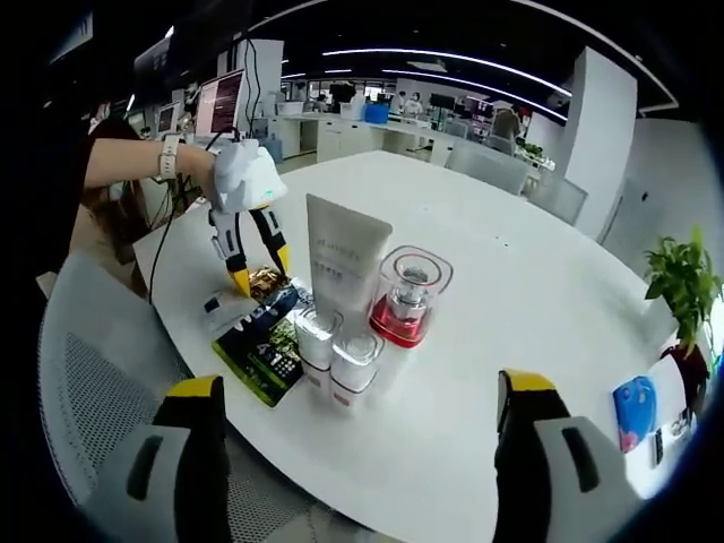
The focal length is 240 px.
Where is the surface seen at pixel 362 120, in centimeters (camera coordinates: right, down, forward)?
(3.7, -186.6, 252.9)

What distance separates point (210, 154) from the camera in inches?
8.90

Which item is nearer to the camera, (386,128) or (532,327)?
(532,327)

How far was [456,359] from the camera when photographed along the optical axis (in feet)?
0.862

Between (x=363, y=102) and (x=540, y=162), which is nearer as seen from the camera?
(x=363, y=102)

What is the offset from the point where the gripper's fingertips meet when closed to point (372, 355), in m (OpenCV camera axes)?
(-0.004, -0.006, 0.007)

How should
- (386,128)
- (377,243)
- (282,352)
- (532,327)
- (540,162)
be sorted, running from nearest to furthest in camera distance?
(377,243) → (282,352) → (532,327) → (386,128) → (540,162)

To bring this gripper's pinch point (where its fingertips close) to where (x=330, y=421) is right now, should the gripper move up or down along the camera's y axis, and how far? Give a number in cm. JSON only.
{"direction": "down", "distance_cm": 9.1}

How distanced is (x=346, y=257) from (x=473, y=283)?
0.311m

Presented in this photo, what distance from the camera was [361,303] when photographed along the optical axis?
0.500 ft

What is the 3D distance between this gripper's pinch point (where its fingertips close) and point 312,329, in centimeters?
4.8

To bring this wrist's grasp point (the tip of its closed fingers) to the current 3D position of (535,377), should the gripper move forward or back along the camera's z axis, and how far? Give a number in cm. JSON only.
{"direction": "back", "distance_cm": 4.9}

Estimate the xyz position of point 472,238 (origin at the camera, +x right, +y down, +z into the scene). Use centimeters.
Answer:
(25.6, -7.6, 49.7)

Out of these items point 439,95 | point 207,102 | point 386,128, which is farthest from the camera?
point 439,95

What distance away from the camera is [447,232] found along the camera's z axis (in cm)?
50.3

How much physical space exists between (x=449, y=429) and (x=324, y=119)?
322.1 centimetres

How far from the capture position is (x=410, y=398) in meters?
0.222

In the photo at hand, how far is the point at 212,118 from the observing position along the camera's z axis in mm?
547

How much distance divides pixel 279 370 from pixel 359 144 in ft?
9.135

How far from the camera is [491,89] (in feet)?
11.983

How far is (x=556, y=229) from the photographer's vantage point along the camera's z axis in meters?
0.657

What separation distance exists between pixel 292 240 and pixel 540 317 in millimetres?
470

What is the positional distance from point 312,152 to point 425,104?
10.404ft

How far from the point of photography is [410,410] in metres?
0.212

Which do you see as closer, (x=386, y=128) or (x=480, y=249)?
(x=480, y=249)

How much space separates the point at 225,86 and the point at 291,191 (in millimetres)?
430

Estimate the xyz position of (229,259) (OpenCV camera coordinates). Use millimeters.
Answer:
(-165, -15, 269)
